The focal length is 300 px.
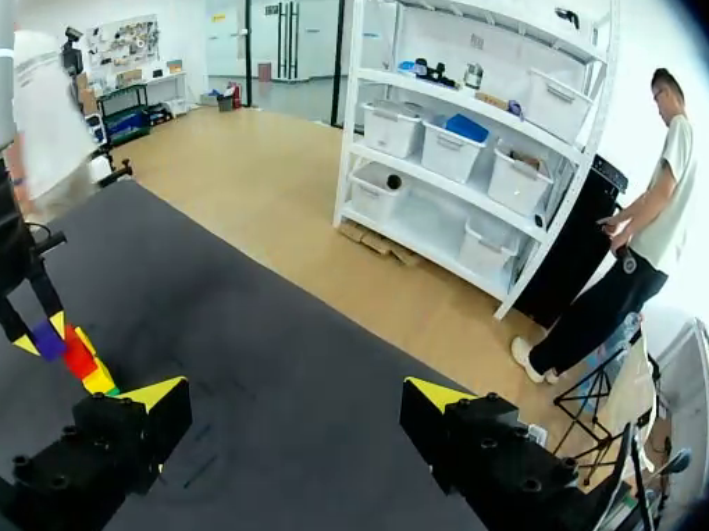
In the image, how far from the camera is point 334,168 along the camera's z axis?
2.370 metres

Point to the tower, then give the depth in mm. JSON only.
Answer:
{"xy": [89, 362], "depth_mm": 203}

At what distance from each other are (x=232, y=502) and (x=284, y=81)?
3.932 metres

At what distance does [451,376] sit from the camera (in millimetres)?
1176

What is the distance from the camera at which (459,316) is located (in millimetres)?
1433

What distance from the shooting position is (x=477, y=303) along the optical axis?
1514 mm

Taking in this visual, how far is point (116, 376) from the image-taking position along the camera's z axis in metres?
0.290

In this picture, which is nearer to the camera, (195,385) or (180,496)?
(180,496)

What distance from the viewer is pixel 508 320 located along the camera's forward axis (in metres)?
1.458

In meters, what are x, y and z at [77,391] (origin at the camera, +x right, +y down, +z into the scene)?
(-0.389, 0.181, 0.249)

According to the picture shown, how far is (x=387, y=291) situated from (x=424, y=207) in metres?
0.650

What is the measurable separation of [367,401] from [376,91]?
8.191ft

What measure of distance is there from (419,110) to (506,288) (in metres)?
1.014

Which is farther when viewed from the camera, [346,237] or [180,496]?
[346,237]

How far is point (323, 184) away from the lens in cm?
215.8

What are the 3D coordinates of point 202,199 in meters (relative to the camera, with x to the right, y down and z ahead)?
(-1.046, -0.479, 1.826)

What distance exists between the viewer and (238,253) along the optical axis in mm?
505

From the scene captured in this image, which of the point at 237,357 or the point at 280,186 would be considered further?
the point at 280,186
